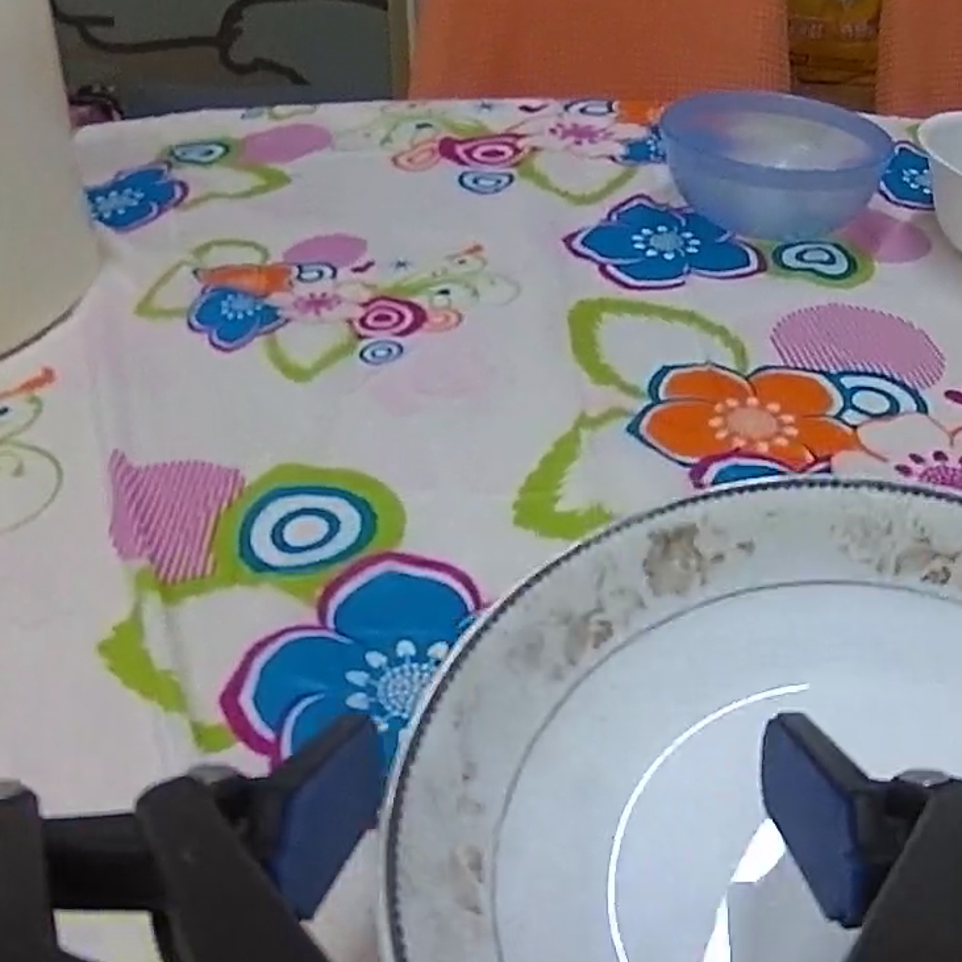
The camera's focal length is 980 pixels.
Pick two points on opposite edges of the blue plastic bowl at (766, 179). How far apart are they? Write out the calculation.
True size ≈ 8.9 cm
Opposite edges: (659, 145), (877, 189)
Apparent size = √((877 - 659)² + (189 - 145)²) = 222 px
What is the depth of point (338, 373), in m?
0.318
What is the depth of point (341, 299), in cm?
35.6
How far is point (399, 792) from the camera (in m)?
0.150
